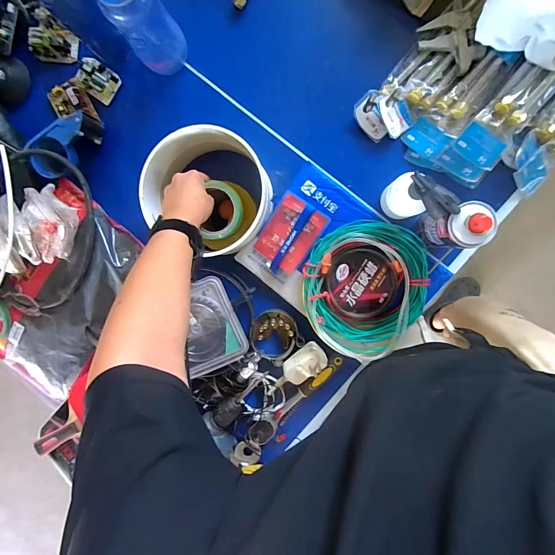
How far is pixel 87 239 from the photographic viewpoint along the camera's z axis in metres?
0.611

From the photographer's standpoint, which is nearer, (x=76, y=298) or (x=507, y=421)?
(x=507, y=421)

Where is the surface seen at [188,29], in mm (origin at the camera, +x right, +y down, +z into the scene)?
(-172, -476, 591)

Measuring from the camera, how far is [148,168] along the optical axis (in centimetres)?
50.8

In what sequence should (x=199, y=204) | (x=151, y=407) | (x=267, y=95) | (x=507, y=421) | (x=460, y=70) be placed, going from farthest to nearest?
1. (x=267, y=95)
2. (x=460, y=70)
3. (x=199, y=204)
4. (x=507, y=421)
5. (x=151, y=407)

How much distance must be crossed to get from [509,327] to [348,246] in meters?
0.352

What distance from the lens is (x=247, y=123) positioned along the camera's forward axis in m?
0.620

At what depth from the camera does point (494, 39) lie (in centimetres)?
48.3

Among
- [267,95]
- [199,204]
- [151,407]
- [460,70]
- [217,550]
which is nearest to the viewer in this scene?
[217,550]

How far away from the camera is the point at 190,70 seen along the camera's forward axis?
1.977ft

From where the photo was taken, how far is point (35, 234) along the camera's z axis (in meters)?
0.578

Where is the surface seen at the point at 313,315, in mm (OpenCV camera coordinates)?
(62, 65, 566)

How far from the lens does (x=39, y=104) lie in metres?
0.657

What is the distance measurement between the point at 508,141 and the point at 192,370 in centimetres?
65.4

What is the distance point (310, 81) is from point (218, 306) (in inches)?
17.79

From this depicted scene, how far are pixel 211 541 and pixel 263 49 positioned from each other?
72.4cm

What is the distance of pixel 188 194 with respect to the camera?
472 millimetres

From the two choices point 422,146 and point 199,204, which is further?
point 422,146

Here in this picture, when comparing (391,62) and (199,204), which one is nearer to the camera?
(199,204)

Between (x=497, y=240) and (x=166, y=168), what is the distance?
1354 mm

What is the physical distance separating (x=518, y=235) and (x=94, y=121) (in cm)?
153.0

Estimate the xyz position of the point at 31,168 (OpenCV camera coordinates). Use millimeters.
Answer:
(-492, -220, 619)

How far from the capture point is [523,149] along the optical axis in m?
0.539
